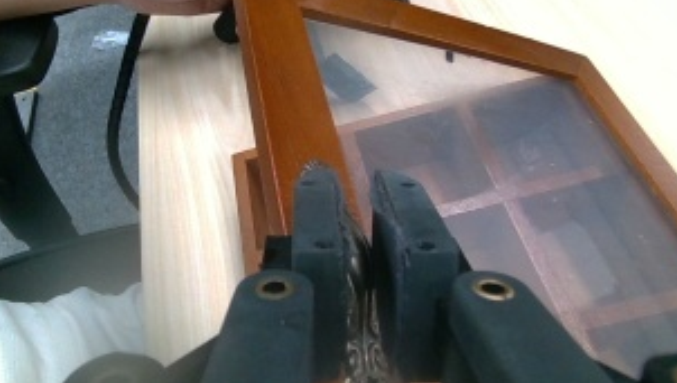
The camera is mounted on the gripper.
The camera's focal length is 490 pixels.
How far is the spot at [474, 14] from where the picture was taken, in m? approx. 0.384 m
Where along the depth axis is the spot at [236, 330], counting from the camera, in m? approx. 0.062 m
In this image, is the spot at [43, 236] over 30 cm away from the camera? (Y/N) Y
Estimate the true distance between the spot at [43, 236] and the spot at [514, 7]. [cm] approx. 50.4 cm
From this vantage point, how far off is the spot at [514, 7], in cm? approx. 38.3 cm
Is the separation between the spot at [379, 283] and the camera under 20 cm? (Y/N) Y
